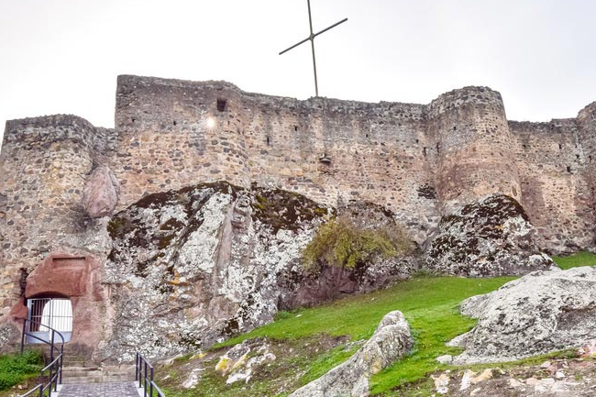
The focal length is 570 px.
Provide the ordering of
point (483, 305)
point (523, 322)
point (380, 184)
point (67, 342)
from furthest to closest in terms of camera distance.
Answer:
point (380, 184) → point (67, 342) → point (483, 305) → point (523, 322)

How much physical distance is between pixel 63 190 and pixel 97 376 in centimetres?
744

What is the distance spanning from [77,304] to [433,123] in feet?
58.0

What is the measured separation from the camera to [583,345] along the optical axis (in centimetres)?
1009

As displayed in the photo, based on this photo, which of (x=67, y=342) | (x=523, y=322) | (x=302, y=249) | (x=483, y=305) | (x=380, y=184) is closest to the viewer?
(x=523, y=322)

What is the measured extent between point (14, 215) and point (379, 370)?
15293mm

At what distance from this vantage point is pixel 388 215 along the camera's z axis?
25404 millimetres

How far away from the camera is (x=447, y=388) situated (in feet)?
32.0

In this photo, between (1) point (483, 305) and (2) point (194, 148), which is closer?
(1) point (483, 305)

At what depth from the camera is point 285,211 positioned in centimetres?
2338

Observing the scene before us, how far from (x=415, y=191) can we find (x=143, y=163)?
12.1m

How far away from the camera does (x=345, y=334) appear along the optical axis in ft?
50.1

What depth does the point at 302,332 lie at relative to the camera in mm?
16584

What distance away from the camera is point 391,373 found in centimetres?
1103

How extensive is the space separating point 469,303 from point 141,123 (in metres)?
14.9

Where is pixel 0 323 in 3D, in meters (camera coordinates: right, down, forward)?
(-9.84, 4.14, 19.36)

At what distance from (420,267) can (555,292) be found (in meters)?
12.6

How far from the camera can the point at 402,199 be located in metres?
26.0

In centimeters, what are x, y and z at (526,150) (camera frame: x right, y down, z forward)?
(1177, -246, 2893)

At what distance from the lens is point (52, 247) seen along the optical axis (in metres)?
20.0

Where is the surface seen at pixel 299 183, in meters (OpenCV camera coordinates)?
(0.07, -0.63, 24.78)

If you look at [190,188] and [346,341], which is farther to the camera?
[190,188]
